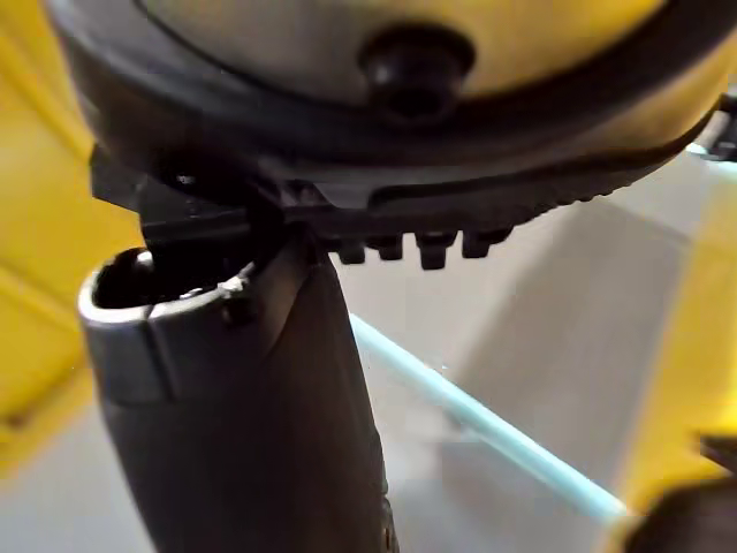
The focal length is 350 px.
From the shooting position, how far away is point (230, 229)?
61mm

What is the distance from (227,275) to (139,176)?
25 mm

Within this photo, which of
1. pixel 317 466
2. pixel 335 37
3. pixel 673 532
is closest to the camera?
pixel 335 37

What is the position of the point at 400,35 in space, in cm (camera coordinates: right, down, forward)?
(0.3, -3.1, 4.4)

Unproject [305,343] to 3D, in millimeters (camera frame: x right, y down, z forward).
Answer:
(-13, 11, 62)

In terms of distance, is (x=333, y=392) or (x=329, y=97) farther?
(x=333, y=392)

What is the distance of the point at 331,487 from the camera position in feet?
0.23

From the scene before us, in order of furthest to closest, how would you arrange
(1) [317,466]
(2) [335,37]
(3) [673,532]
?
(3) [673,532]
(1) [317,466]
(2) [335,37]

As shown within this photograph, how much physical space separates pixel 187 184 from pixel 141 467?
0.149 ft

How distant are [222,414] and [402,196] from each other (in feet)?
0.16

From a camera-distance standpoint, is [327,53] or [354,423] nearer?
[327,53]

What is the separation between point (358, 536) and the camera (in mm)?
81

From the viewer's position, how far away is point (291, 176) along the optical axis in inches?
2.26

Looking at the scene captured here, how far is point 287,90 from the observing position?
0.157 ft

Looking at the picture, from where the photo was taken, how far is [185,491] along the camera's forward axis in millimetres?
52

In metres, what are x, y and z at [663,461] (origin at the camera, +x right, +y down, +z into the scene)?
(0.185, 0.115, 0.221)

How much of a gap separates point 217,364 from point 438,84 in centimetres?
4.9

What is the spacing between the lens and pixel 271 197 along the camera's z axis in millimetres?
62

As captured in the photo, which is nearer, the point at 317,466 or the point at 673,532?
the point at 317,466

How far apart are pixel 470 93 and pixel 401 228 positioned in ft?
0.10

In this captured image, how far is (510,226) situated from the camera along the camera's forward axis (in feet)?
0.25

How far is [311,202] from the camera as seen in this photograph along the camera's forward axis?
0.210 ft
